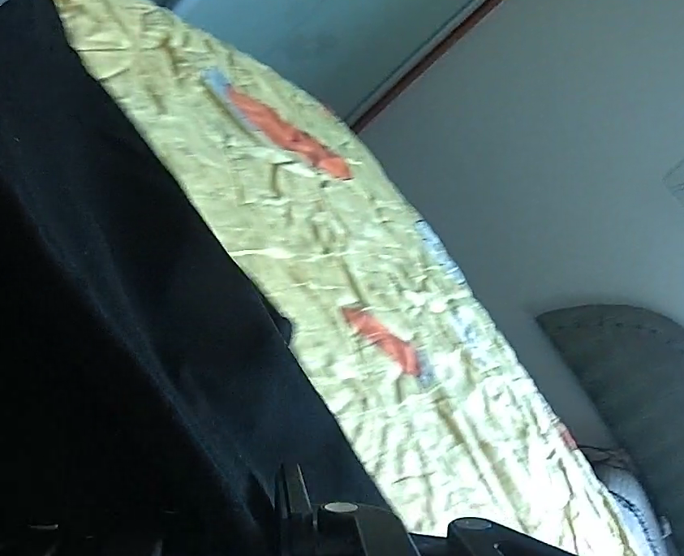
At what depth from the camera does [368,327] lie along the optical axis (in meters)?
0.465

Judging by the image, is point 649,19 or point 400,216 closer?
point 400,216

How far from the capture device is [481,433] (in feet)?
1.662

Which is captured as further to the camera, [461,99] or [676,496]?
[461,99]

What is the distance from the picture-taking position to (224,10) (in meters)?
1.093

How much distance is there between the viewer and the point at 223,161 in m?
0.452

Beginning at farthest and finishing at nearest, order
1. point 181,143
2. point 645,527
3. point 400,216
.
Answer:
point 645,527, point 400,216, point 181,143

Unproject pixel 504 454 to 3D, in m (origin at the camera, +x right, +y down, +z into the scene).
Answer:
(0.149, 0.153, 0.516)

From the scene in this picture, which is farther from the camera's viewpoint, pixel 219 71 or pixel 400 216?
pixel 400 216

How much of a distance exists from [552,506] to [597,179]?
1.121m

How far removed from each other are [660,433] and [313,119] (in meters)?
1.118

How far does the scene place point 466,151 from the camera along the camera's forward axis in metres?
1.597

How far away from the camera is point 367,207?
0.688m

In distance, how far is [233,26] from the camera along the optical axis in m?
1.142

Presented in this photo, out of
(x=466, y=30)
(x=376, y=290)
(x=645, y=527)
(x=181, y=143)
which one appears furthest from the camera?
(x=466, y=30)

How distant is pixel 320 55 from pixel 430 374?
42.82 inches

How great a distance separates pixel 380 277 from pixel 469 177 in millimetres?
1106

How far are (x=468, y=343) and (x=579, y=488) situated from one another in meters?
0.234

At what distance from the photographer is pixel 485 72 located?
5.193ft

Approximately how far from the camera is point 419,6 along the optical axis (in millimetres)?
1437

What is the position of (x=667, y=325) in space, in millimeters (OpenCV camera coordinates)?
(799, 94, 1330)

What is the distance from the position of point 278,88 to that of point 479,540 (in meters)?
0.732

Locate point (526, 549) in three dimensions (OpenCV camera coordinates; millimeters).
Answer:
(29, 39, 82)
